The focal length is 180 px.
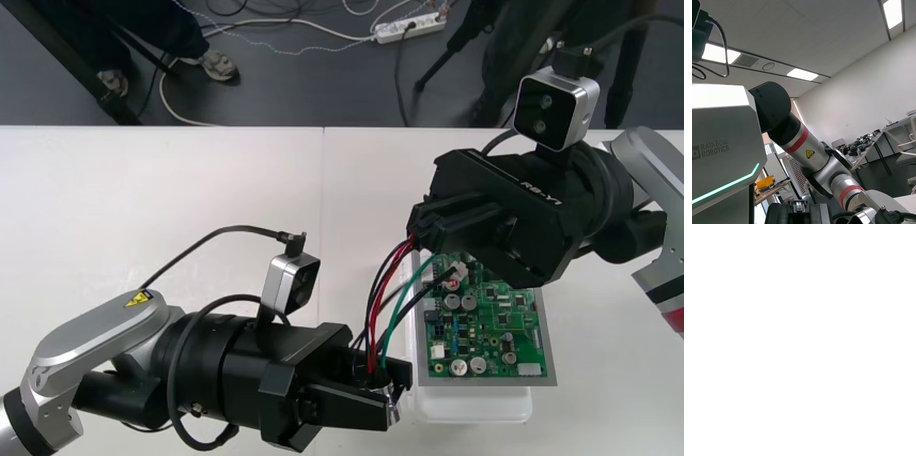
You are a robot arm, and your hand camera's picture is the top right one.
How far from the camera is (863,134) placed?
15.730ft

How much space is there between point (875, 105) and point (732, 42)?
3.648m

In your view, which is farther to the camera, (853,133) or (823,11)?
(853,133)

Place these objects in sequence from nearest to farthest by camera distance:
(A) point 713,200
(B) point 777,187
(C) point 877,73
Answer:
1. (A) point 713,200
2. (B) point 777,187
3. (C) point 877,73

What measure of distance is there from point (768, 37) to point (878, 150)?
9.276 ft

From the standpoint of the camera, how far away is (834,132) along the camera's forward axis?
516.0 cm

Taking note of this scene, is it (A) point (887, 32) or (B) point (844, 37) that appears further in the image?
(A) point (887, 32)

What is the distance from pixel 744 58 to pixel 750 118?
2.690 metres

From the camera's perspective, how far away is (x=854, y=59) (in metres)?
4.685

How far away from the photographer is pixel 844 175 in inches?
18.47

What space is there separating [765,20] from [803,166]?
2.146 meters

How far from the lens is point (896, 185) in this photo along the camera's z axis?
113.53 inches

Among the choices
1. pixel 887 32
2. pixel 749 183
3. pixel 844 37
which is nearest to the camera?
pixel 749 183

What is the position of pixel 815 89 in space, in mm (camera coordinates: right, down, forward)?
(322, -665, 5473)

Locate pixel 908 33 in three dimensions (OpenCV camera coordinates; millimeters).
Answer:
(2424, -1828, 4339)

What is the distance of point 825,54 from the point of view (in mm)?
3722

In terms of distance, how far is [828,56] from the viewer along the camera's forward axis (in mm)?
3894

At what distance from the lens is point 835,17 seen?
107.06 inches

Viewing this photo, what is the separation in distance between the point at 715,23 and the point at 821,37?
119.35 inches

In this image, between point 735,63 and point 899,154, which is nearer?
point 735,63

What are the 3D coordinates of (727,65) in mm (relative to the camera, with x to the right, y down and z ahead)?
(-157, -95, 376)

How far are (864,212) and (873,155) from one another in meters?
4.684

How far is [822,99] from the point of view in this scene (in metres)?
5.352
